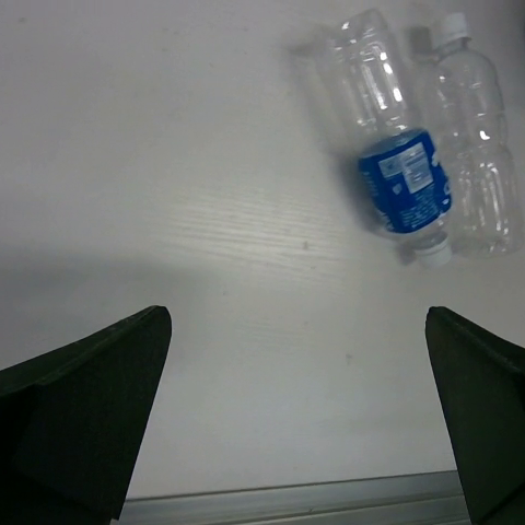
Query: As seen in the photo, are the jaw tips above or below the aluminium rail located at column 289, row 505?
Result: above
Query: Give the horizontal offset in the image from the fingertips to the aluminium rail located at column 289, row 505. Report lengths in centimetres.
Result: left: 1.5
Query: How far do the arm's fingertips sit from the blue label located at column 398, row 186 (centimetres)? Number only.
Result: 20.8
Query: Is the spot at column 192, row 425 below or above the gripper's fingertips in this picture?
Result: below
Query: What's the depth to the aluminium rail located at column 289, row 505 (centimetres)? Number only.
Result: 36.9
